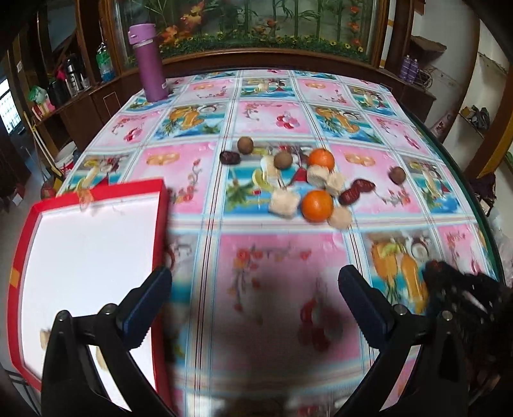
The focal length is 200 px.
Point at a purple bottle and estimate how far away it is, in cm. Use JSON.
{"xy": [147, 58], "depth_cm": 29.8}
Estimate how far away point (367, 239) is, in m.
0.182
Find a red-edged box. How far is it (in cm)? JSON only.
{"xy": [96, 265], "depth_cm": 15.4}
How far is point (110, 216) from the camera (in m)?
0.191
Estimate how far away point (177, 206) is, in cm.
20.7
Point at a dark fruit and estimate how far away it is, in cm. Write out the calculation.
Location: (228, 158)
Edges: (219, 157), (240, 157)
Span in the image = 240 − 219 = 21 px
Real span ≈ 2.6 cm
Depth = focal length × real span ÷ span in the image = 200 × 2.6 ÷ 21 = 24.8 cm
